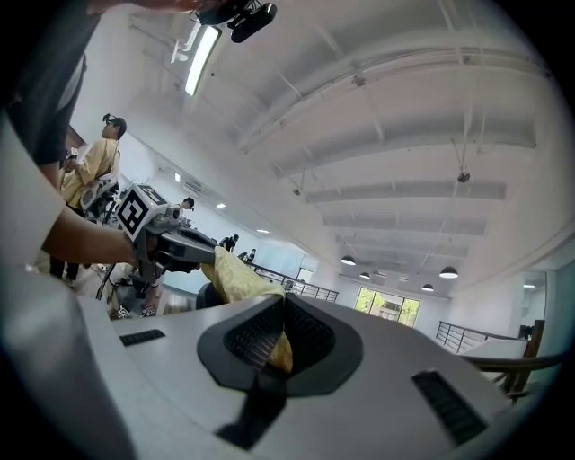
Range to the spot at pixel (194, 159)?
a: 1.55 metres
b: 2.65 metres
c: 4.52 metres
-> b: 2.65 metres
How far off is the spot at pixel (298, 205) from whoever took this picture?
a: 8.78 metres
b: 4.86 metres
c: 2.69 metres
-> b: 4.86 metres
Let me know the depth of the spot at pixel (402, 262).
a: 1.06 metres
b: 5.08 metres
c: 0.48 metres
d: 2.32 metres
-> b: 5.08 metres
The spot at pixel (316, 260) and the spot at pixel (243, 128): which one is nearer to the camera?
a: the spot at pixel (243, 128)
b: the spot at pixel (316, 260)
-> a: the spot at pixel (243, 128)
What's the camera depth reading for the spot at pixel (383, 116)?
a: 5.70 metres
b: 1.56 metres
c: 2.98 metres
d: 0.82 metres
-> b: 1.56 metres
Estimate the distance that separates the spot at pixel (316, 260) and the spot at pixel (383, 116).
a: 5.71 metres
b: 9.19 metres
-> a: 5.71 metres
